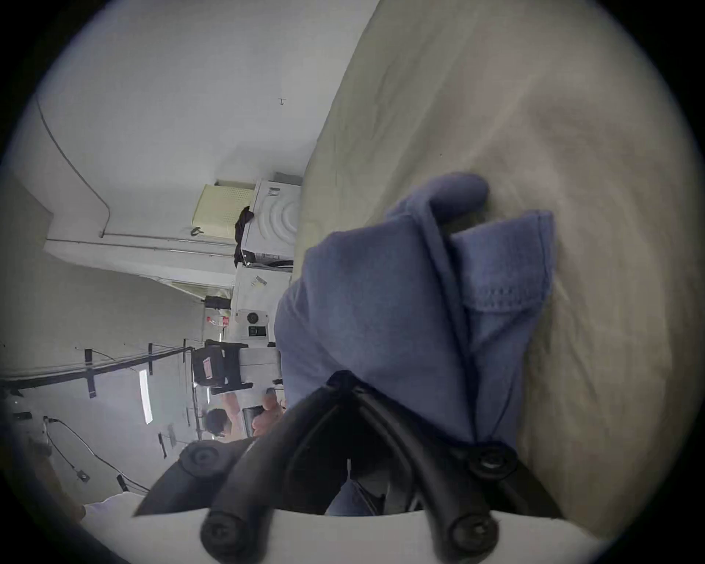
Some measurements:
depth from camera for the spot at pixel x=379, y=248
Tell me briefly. The spot at pixel x=379, y=248 is at a depth of 8.0 cm.
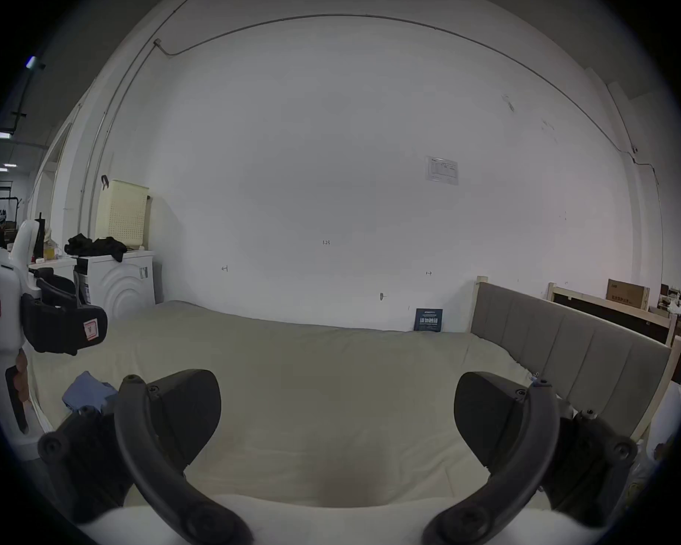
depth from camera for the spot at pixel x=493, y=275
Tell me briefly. The spot at pixel x=493, y=275 is at a depth of 114.0 cm.
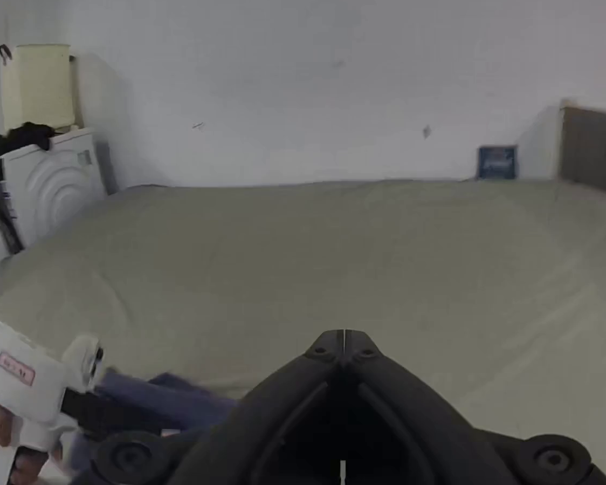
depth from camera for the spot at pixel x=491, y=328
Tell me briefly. The spot at pixel x=491, y=328 is at a depth of 39.0 cm.
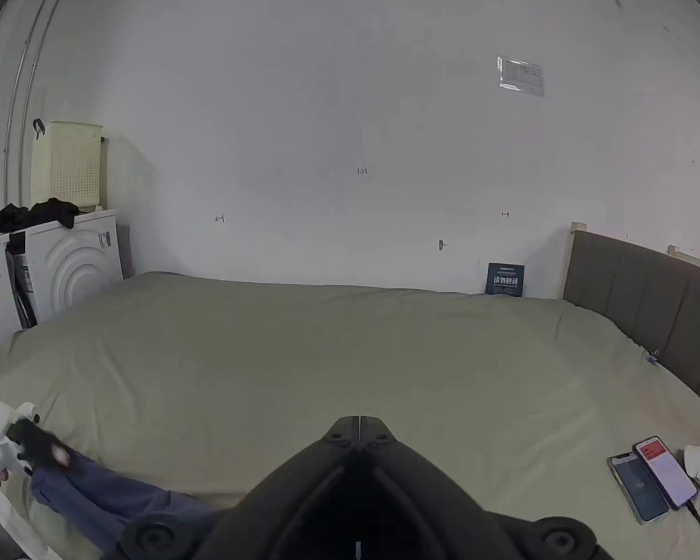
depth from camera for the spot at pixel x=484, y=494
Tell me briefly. The spot at pixel x=484, y=494 is at a depth of 29.2 cm.
